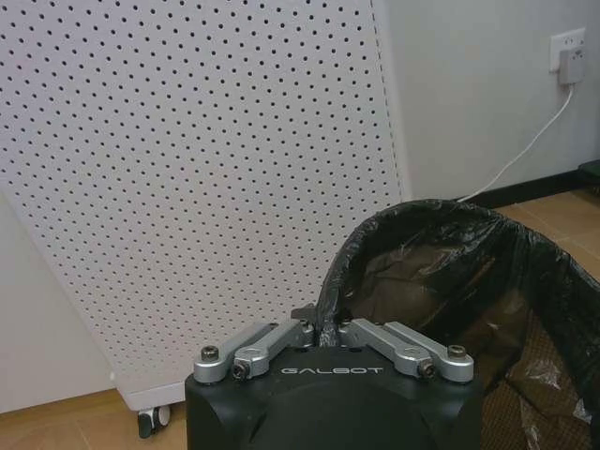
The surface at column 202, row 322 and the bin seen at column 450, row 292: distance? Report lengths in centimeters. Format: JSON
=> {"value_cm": 42.0}
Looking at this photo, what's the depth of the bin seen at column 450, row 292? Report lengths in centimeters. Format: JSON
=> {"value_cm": 27.1}
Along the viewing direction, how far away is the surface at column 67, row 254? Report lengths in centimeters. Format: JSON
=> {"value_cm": 52.3}
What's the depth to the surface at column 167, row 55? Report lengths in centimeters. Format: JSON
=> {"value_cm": 42.2}
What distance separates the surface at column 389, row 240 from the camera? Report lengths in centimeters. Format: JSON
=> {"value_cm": 25.2}
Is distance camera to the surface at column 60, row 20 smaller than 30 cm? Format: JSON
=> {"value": false}
